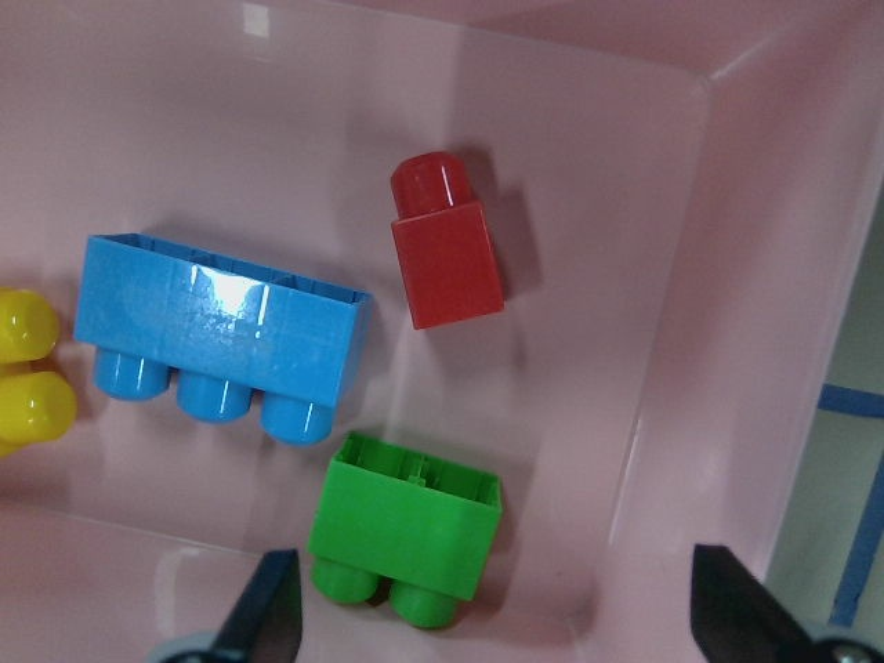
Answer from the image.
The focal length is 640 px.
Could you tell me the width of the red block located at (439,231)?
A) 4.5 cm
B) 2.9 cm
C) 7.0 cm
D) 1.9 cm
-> B
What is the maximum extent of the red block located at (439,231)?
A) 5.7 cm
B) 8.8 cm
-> A
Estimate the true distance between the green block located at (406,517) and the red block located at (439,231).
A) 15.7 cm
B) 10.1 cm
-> B
